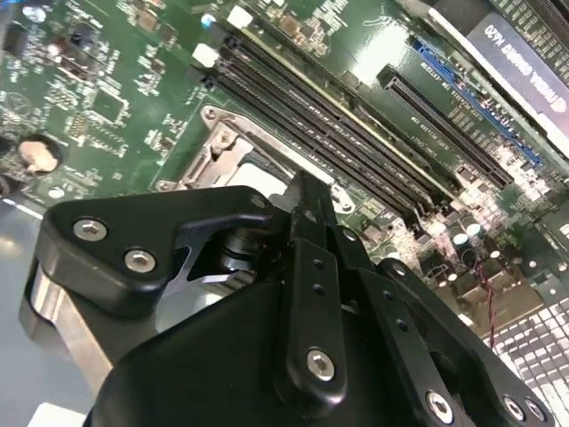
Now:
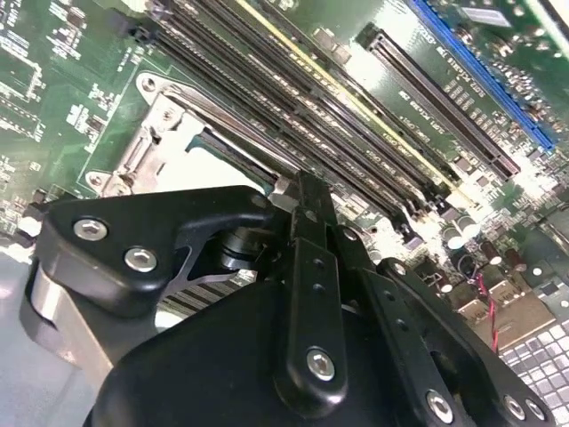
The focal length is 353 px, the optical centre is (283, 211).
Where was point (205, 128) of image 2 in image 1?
[254, 148]
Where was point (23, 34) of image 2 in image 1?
[117, 78]
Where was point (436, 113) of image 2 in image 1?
[441, 134]
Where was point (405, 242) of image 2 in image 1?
[416, 238]
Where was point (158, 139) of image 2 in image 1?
[216, 156]
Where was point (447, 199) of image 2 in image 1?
[451, 204]
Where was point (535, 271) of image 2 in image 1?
[531, 264]
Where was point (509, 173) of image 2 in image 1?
[504, 183]
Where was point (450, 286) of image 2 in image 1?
[455, 276]
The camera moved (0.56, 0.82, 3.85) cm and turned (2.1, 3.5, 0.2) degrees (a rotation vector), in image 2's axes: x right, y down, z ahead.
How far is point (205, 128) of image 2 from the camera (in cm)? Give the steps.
Same point in image 1: (254, 148)
Lens distortion: small
With the camera's turn undone = (254, 148) rotated by (-2.1, -3.5, -0.2) degrees = (232, 161)
Shift in y = 161 - 128 = 33 px
Pixels from centre = 161 - 211 = -50 px
Depth = (focal length * move down - pixels from centre * move ahead) / shift = (353 * 0.82 - (-50) * 3.85) / 33 = (289.46 - (-192.5)) / 33 = 481.96 / 33 = 14.6 cm
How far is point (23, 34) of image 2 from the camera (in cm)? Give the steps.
Same point in image 1: (117, 78)
Lens distortion: small
With the camera's turn undone = (117, 78) rotated by (-2.1, -3.5, -0.2) degrees = (92, 89)
Shift in x = 92 - 23 = 69 px
Pixels from centre = 92 - 283 = -191 px
Depth = (focal length * move right - pixels from centre * move ahead) / shift = (353 * 0.56 - (-191) * 3.85) / 69 = (197.68 - (-735.35)) / 69 = 933.03 / 69 = 13.5 cm
